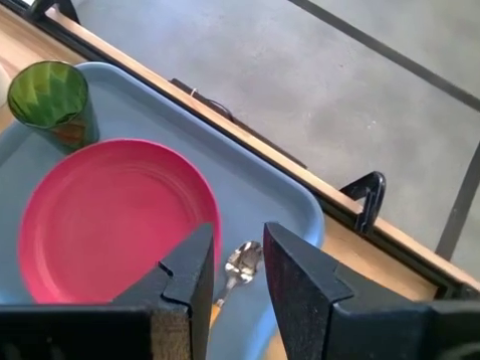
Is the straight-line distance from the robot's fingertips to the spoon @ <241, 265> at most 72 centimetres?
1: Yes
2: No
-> 1
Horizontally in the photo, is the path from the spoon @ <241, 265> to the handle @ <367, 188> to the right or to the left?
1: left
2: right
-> 2
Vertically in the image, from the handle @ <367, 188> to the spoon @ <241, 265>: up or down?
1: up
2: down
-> 2
